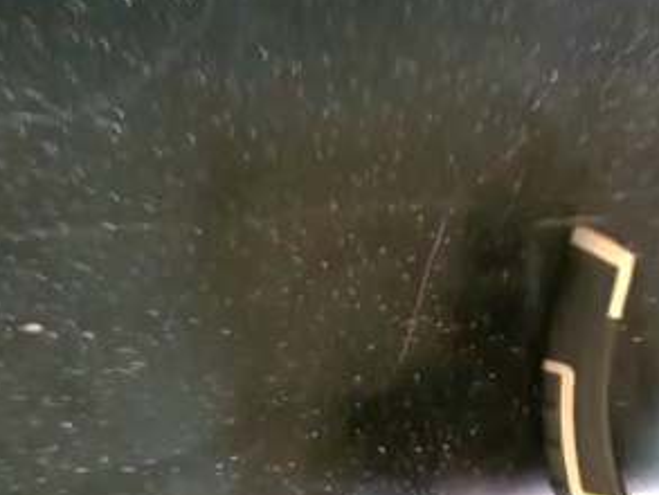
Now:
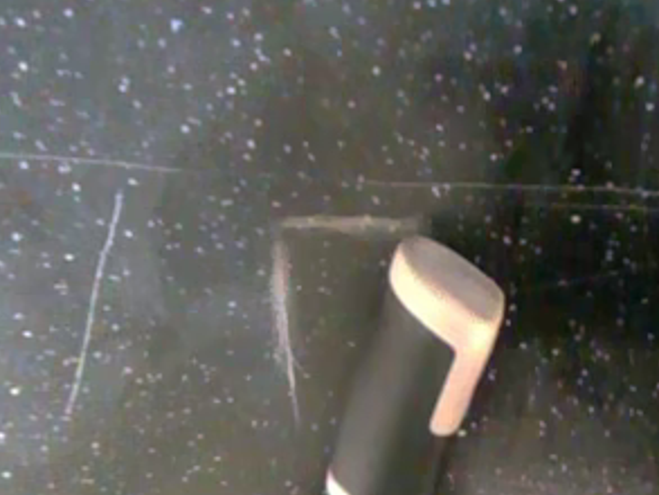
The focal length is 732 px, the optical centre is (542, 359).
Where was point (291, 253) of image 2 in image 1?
[539, 240]
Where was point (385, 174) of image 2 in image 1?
[590, 191]
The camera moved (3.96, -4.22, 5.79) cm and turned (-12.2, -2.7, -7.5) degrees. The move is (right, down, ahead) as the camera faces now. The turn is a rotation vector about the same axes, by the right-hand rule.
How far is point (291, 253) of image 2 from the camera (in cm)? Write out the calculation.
In image 1: (539, 240)
Lens distortion: small
Corrected for the turn = (539, 240) rotated by (12.2, 2.7, 7.5) degrees = (602, 75)
Parallax in x = 602 - 291 = 311 px
Pixels from centre = 602 - 542 = 60 px
Depth = (focal length × move right - pixels from centre × move ahead) / parallax = (732 × 3.96 - 60 × 5.79) / 311 = (2898.72 - 347.4) / 311 = 2551.32 / 311 = 8.2 cm
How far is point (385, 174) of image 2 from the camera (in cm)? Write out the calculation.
In image 1: (590, 191)
Lens distortion: small
Corrected for the turn = (590, 191) rotated by (12.2, 2.7, 7.5) degrees = (664, 26)
Parallax in x = 664 - 385 = 279 px
Pixels from centre = 664 - 542 = 122 px
Depth = (focal length × move right - pixels from centre × move ahead) / parallax = (732 × 3.96 - 122 × 5.79) / 279 = (2898.72 - 706.38) / 279 = 2192.34 / 279 = 7.9 cm
